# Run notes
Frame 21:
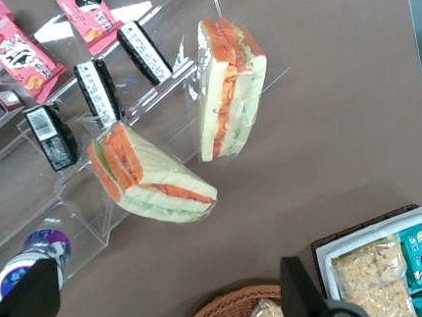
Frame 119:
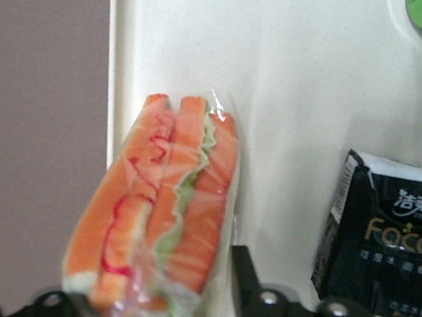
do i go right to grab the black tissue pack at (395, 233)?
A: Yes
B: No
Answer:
A
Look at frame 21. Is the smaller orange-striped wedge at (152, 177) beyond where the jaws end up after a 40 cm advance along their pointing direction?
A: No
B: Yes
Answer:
A
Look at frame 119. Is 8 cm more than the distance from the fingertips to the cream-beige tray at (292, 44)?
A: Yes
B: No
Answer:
B
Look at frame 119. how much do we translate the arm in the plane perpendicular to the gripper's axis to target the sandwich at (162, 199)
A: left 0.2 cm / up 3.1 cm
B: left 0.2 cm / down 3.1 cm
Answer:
A
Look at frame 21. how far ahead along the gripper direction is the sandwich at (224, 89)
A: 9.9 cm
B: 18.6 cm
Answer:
B
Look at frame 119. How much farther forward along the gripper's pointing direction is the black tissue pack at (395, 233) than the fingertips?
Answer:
1.5 cm
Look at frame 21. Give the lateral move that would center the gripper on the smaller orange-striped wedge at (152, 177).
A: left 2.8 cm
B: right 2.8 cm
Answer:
A
